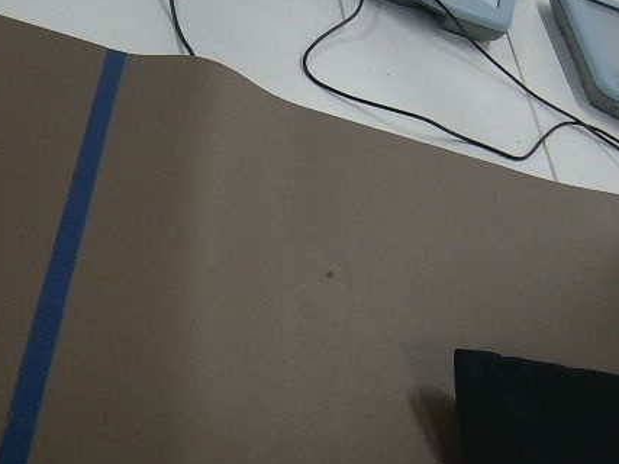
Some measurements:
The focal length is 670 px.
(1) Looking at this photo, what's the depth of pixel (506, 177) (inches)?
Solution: About 16.7in.
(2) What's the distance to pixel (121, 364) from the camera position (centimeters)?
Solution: About 25.1cm.
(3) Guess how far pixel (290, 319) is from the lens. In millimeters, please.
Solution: About 296mm.
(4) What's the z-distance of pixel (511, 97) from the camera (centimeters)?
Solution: About 69.9cm.
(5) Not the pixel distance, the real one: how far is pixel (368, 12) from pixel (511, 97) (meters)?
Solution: About 0.167m.
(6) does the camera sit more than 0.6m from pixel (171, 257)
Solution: No.
